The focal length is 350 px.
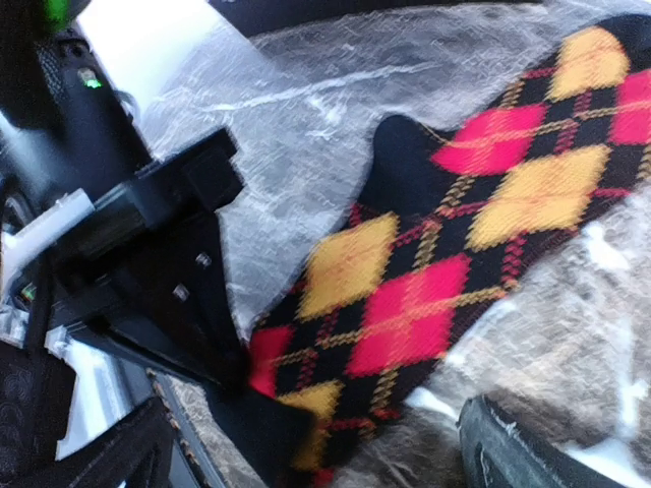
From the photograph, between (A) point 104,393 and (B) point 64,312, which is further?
(A) point 104,393

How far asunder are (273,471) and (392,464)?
0.163 ft

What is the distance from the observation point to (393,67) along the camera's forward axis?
189 millimetres

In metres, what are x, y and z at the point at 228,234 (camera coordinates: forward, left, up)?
(0.215, 0.055, 0.006)

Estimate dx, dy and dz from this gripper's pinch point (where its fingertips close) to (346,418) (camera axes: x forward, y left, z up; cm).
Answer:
(2.5, -1.1, -1.3)

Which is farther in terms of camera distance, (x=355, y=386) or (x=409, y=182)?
(x=409, y=182)

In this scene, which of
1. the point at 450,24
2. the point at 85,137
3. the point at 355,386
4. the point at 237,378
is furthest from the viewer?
the point at 450,24

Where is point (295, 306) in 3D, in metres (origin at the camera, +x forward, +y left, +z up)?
(0.155, 0.009, -0.028)

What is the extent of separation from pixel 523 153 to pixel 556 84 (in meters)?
0.04

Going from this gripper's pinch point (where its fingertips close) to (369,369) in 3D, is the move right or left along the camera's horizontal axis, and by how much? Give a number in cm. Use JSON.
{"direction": "right", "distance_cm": 1.9}

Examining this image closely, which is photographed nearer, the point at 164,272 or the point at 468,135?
the point at 164,272

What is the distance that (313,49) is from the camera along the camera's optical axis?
257mm

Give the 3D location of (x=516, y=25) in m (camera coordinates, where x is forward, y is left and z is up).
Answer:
(0.145, -0.111, 0.121)

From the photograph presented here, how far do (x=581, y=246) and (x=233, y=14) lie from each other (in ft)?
1.33

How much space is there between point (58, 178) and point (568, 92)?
0.19 m

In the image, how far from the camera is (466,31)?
16.5 centimetres

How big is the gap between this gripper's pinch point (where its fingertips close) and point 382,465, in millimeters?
37

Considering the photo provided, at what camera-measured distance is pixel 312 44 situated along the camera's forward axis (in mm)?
263

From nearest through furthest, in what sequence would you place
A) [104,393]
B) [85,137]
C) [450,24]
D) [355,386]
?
[85,137] → [355,386] → [450,24] → [104,393]

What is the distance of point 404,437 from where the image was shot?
0.345ft

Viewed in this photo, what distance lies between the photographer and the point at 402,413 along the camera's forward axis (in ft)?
0.36

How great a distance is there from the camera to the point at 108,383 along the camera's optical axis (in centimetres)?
23.2

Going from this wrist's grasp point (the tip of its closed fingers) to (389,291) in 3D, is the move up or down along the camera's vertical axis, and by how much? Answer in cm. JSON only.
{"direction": "up", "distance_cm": 3.4}

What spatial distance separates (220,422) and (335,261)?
9.0 cm

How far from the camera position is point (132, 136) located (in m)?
0.11

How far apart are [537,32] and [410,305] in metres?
0.16

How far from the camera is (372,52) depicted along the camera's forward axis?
208 mm
